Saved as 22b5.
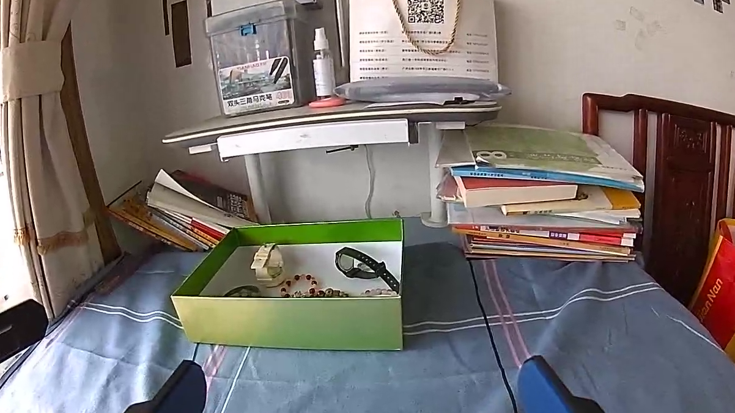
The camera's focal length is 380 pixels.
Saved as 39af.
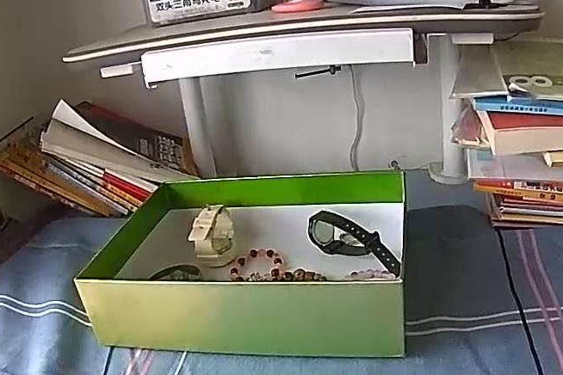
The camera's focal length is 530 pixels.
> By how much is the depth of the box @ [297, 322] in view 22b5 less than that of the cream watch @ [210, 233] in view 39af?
4.4 inches.
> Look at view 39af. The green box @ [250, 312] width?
11.6 inches.
